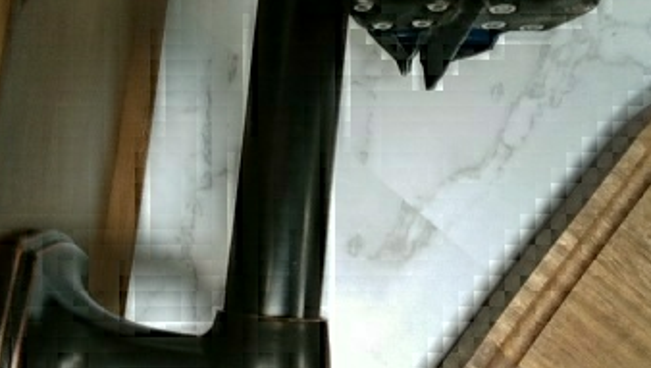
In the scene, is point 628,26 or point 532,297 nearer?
point 532,297

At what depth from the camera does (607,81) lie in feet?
0.77

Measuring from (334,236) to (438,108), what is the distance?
6.2 cm

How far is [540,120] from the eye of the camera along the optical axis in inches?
8.98

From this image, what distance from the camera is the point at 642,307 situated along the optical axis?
0.21 metres

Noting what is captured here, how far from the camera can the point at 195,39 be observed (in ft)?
0.69

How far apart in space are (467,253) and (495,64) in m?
0.07

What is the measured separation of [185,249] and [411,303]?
8.1 cm

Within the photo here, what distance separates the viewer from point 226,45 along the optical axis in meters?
0.21

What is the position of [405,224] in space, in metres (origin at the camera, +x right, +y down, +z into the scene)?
(0.029, 0.015, 0.215)

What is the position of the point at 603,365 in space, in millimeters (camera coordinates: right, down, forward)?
(92, 60, 202)

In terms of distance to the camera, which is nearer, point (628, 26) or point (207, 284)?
point (207, 284)

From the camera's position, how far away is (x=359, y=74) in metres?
0.22

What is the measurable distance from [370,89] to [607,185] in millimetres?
89

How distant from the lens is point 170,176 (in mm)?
204

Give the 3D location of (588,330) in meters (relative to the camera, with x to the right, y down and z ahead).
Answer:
(0.088, 0.049, 0.203)

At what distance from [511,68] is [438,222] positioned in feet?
0.22

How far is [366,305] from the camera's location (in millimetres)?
210

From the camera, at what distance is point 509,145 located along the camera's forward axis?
22.5 centimetres

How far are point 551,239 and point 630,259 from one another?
2.8 centimetres
